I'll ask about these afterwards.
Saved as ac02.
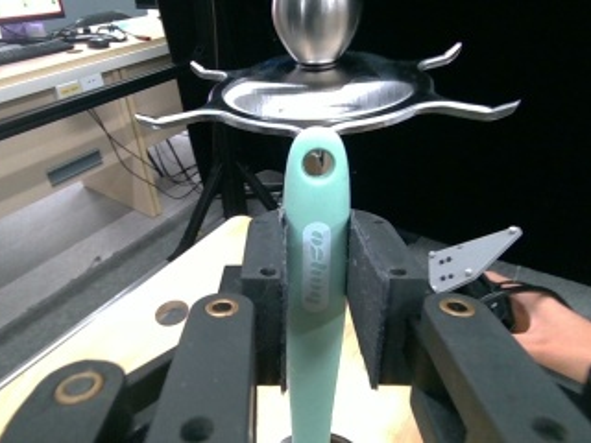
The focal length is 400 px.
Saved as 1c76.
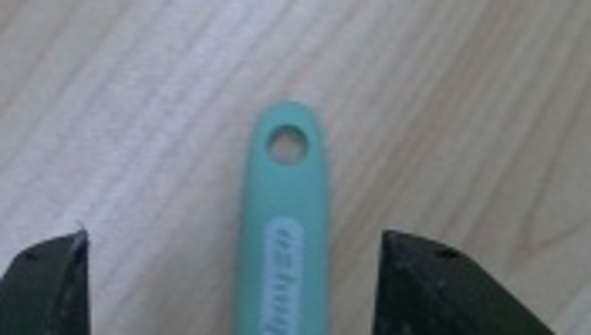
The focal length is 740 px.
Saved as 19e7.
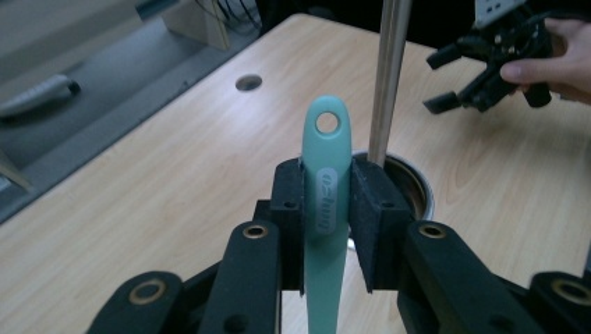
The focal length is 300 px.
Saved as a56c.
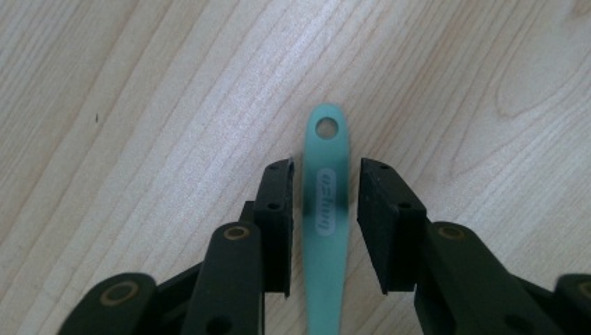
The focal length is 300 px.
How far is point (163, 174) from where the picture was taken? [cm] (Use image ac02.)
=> Close to 211.3 cm.
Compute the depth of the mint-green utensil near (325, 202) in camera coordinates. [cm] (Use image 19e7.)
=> The camera is 9.9 cm from the mint-green utensil near (325, 202).
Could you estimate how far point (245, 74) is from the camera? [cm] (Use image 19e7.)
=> It's roughly 55.9 cm from the lens.
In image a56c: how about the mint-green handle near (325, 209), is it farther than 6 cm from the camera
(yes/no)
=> yes
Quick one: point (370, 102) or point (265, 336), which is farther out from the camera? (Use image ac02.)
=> It would be point (370, 102).
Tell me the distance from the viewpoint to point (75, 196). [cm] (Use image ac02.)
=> Point (75, 196) sits about 208.9 cm away.
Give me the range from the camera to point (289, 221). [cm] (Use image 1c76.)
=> That's 14.2 cm.
